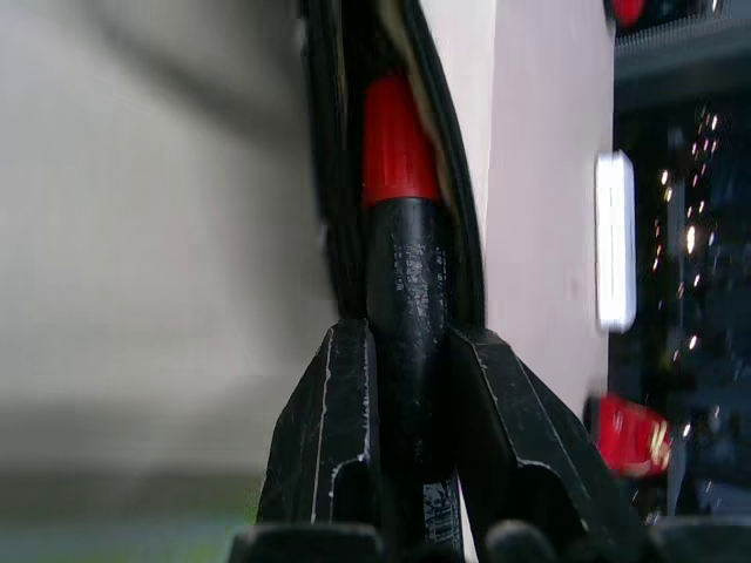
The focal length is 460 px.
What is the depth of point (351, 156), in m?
0.10
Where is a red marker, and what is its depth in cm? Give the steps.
Pixel: (397, 151)
Edge pixels: (368, 312), (451, 309)
Span in pixels = √((451 - 368)² + (312 - 309)²) = 83 px
Actual span ≈ 1.6 cm
Depth = focal length · actual span / span in pixels = 460 · 1.6 / 83 = 8.9 cm
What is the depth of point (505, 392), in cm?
6.8
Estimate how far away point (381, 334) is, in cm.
8.8
